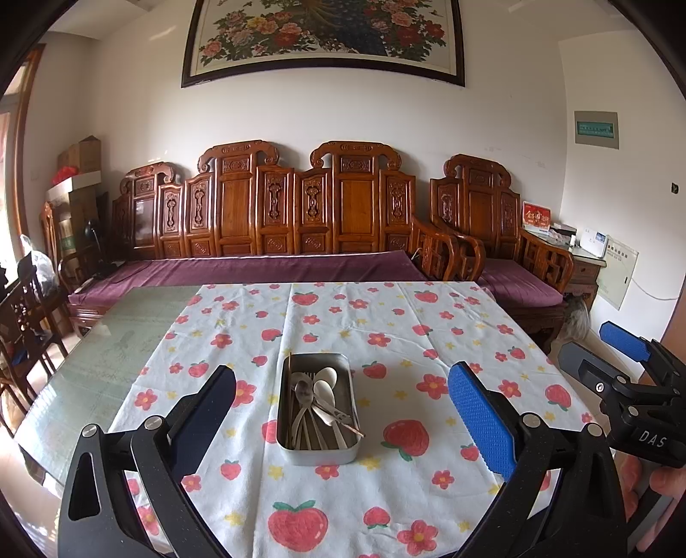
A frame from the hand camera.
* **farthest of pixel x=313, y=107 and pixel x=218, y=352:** Pixel x=313, y=107
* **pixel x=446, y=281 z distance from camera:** 40 in
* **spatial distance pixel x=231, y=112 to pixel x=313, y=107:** 20 in
